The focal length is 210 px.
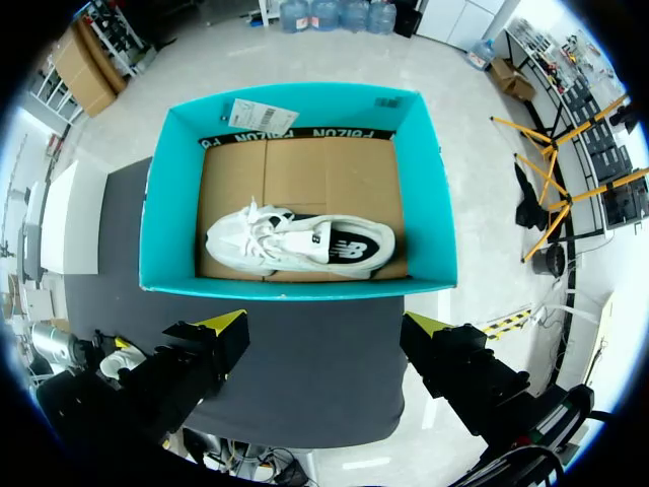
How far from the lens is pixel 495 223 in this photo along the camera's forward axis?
1.197 meters

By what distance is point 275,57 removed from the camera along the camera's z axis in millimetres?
1335

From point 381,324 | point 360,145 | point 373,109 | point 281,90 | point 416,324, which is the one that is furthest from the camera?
point 360,145

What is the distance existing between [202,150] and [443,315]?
1397mm

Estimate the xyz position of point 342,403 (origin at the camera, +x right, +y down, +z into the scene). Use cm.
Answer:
(3.2, 32.5, 33.5)

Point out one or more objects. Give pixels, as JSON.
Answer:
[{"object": "shoebox", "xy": [304, 288]}]

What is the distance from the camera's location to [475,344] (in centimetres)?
6.5

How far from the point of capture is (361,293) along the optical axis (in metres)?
0.212

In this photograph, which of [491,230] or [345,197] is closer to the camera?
[345,197]

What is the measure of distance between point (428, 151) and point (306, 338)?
0.359 metres

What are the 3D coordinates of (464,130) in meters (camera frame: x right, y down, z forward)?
(1.104, -0.868, 1.286)

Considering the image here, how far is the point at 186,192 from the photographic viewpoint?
12.58 inches

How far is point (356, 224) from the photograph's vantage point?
0.293 metres

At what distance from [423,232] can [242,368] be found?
40.4 centimetres

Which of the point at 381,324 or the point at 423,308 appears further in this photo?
the point at 423,308

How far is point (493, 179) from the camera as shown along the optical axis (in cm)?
124.0

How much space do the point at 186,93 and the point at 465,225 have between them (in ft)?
8.137

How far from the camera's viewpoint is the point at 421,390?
1.059 metres
